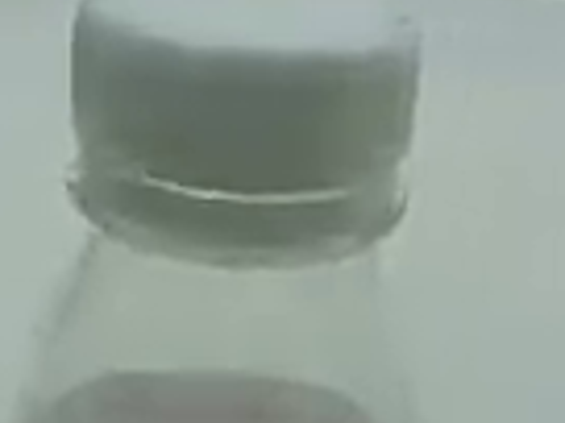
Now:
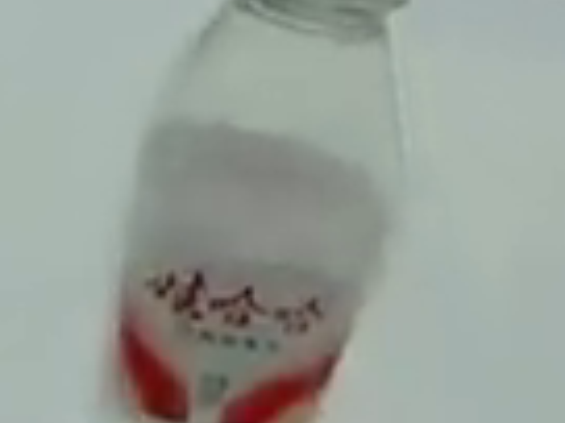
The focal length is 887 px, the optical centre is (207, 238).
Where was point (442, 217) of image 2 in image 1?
[485, 295]
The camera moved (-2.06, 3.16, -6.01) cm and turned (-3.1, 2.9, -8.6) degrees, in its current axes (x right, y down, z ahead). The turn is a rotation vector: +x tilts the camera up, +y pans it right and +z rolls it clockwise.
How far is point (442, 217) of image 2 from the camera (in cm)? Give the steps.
Match in image 1: (485, 295)
Lens distortion: too large to triangulate
Depth ≈ 43.6 cm
